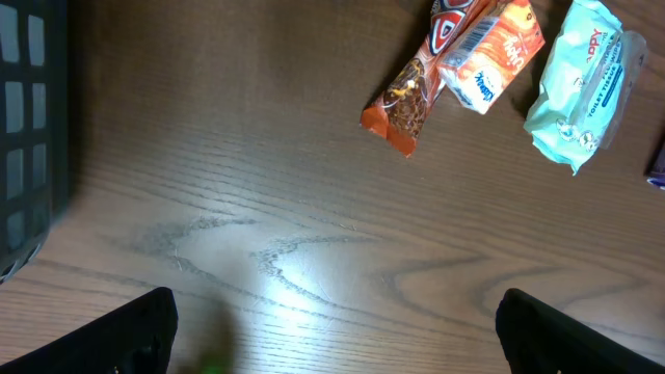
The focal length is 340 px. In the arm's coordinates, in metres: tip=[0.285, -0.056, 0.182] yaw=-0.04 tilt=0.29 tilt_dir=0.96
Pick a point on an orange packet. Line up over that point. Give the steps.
Orange packet: at (396, 114)
Where the gripper would land: (297, 178)
Error right in the picture ≈ 0.072 m
Error up in the picture ≈ 0.053 m
Picture right, in the arm's axes = (cos(yaw), sin(yaw)) = (cos(-0.04), sin(-0.04)) = (0.999, -0.040)
Picture up, in the arm's axes = (-sin(yaw), cos(yaw)) = (0.040, 0.999)
Move = error right × picture right + error up × picture up = 0.072 × (0.999, -0.040) + 0.053 × (0.040, 0.999) = (0.074, 0.050) m
Target = tip + move = (0.285, -0.056) + (0.074, 0.050) = (0.359, -0.006) m
Length of the move = √(0.074² + 0.050²) = 0.089 m
Lined up before moving (within 0.02 m)? 0.089 ≥ 0.02, so no
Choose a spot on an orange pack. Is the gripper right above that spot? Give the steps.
Orange pack: at (495, 48)
Where the gripper would land: (297, 178)
Error right in the picture ≈ 0.135 m
Error up in the picture ≈ 0.099 m
Picture right, in the arm's axes = (cos(yaw), sin(yaw)) = (cos(-0.04), sin(-0.04)) = (0.999, -0.040)
Picture up, in the arm's axes = (-sin(yaw), cos(yaw)) = (0.040, 0.999)
Move = error right × picture right + error up × picture up = 0.135 × (0.999, -0.040) + 0.099 × (0.040, 0.999) = (0.139, 0.094) m
Target = tip + move = (0.285, -0.056) + (0.139, 0.094) = (0.424, 0.038) m
Length of the move = √(0.139² + 0.094²) = 0.168 m
Lined up (within 0.02 m)? 0.168 ≥ 0.02, so no
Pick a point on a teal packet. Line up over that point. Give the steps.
Teal packet: at (596, 58)
Where the gripper would land: (297, 178)
Error right in the picture ≈ 0.224 m
Error up in the picture ≈ 0.097 m
Picture right, in the arm's axes = (cos(yaw), sin(yaw)) = (cos(-0.04), sin(-0.04)) = (0.999, -0.040)
Picture up, in the arm's axes = (-sin(yaw), cos(yaw)) = (0.040, 0.999)
Move = error right × picture right + error up × picture up = 0.224 × (0.999, -0.040) + 0.097 × (0.040, 0.999) = (0.228, 0.088) m
Target = tip + move = (0.285, -0.056) + (0.228, 0.088) = (0.513, 0.032) m
Length of the move = √(0.228² + 0.088²) = 0.244 m
Lined up before moving (within 0.02 m)? 0.244 ≥ 0.02, so no
